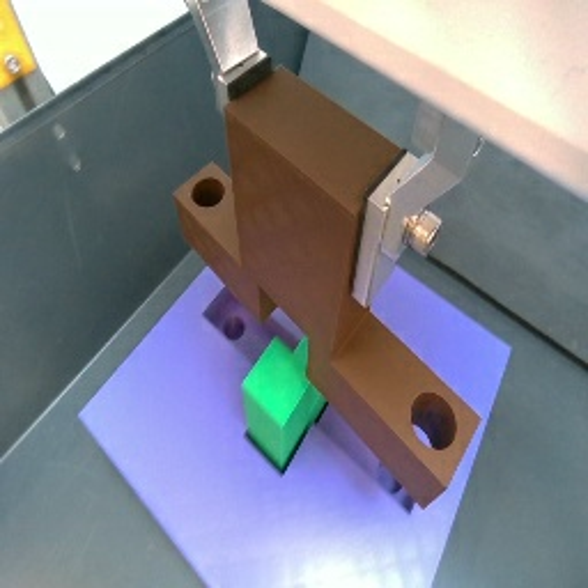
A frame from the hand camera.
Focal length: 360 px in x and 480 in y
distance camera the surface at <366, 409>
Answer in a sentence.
The picture puts the surface at <366, 409> at a depth of 15.4 centimeters.
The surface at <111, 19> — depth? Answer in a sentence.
The surface at <111, 19> lies at roughly 34.6 centimeters from the camera.
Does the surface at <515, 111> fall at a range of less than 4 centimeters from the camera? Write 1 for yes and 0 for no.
0
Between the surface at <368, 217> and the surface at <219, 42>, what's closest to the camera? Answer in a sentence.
Between the surface at <368, 217> and the surface at <219, 42>, the one more in the foreground is the surface at <368, 217>.
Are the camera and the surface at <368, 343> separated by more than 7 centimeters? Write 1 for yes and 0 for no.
1
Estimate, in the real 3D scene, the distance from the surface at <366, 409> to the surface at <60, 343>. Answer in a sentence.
The real-world distance between the surface at <366, 409> and the surface at <60, 343> is approximately 26.7 centimeters.
